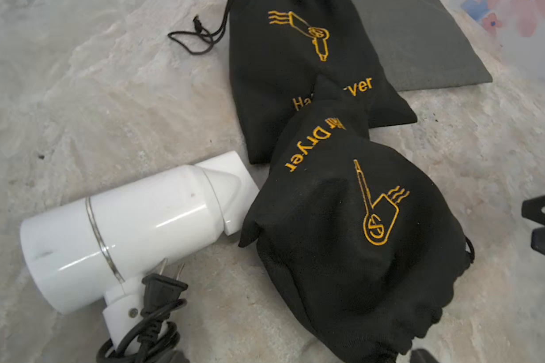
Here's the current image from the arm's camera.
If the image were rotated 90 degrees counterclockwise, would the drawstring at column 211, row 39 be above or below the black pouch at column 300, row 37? Below.
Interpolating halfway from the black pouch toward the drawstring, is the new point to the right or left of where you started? Left.
